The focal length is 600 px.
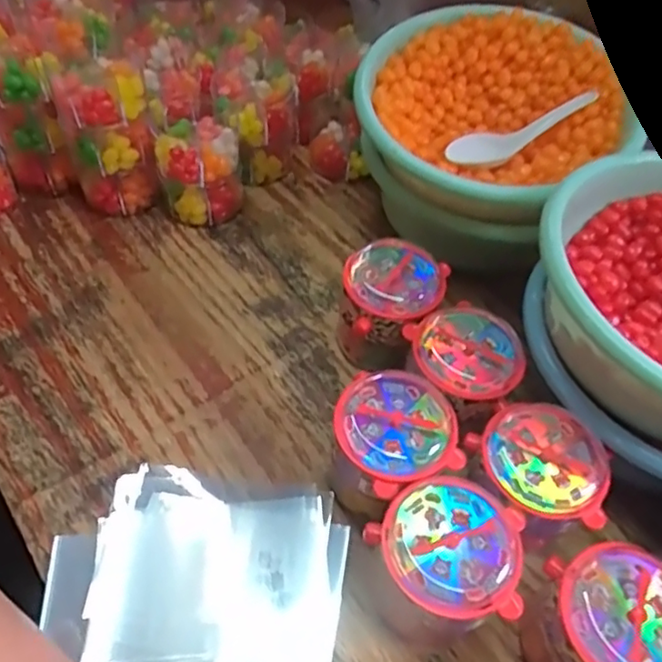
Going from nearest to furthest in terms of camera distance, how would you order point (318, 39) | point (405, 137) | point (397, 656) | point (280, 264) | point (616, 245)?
point (397, 656), point (616, 245), point (405, 137), point (280, 264), point (318, 39)

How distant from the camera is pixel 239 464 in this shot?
0.368 meters

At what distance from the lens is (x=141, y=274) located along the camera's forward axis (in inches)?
18.00

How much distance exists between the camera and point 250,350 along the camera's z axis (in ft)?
1.374

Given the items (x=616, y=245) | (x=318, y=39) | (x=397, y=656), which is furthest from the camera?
(x=318, y=39)

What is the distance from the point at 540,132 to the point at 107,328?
330mm

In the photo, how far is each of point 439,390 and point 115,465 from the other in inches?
7.86

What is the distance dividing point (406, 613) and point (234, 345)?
0.204 meters

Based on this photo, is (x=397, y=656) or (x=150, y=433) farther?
(x=150, y=433)

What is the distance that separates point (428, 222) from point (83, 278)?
0.268 m

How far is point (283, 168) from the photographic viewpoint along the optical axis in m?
0.518

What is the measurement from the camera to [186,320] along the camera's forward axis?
0.435 m

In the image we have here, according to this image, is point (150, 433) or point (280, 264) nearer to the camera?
point (150, 433)

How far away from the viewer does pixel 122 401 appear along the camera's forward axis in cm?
39.1

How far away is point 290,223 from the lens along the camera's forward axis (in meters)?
0.495

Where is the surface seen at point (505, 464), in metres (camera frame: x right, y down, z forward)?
(0.090, 0.069, 0.312)

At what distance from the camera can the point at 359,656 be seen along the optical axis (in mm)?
310

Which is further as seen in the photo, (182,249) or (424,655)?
(182,249)

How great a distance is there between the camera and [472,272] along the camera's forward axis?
1.573 ft

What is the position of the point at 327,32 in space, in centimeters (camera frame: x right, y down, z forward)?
(-0.3, -29.4, 59.4)

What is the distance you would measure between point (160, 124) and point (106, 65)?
2.14 inches

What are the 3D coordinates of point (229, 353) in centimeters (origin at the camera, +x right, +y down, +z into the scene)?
(-7.0, 1.5, 41.6)

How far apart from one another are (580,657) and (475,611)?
47mm
